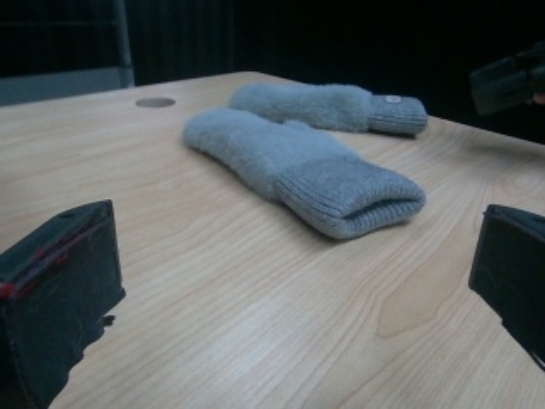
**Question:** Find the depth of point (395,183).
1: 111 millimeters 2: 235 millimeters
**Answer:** 2

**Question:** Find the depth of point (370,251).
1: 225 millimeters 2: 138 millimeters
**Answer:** 1

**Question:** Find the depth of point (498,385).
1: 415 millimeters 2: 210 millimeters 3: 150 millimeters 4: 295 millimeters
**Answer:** 3

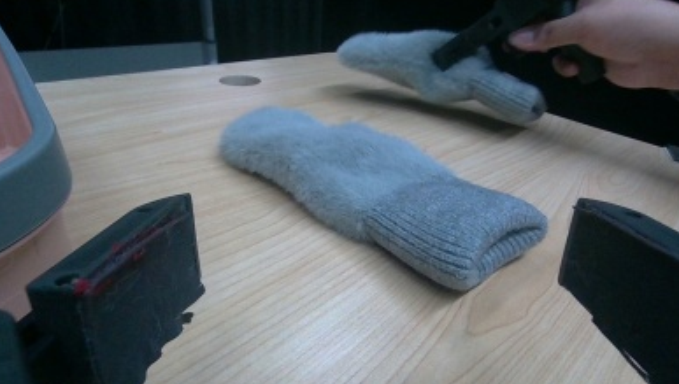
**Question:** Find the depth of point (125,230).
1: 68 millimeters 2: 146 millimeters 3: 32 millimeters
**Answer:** 1

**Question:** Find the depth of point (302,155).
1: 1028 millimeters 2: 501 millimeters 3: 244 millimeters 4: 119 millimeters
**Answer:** 3

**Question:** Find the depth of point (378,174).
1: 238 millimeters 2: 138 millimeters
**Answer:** 1

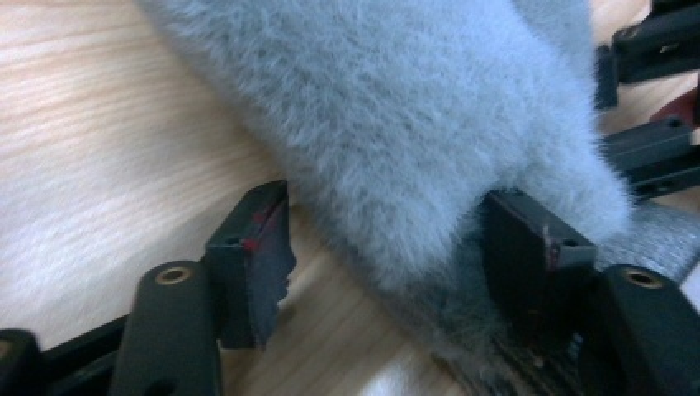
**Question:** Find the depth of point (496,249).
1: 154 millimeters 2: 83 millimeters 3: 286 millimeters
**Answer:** 2

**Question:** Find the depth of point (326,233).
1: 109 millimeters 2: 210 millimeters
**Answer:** 1

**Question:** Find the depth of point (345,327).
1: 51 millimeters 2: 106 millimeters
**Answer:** 2

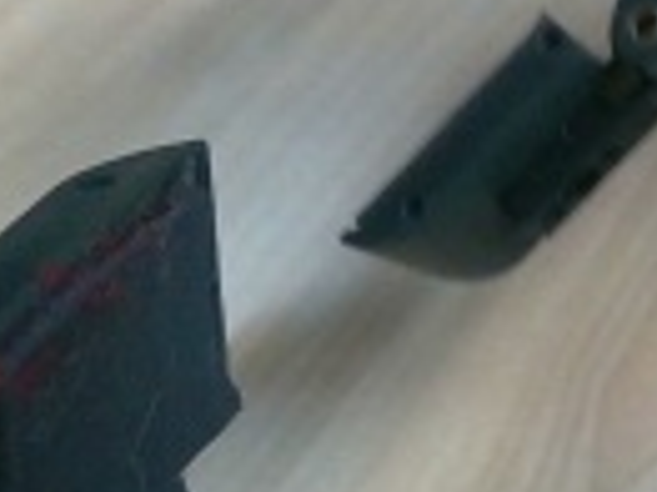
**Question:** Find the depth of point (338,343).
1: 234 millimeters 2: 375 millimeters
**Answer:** 1

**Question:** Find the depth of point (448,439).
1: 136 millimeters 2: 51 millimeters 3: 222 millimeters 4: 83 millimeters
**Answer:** 3

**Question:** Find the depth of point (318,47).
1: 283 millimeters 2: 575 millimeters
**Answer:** 1

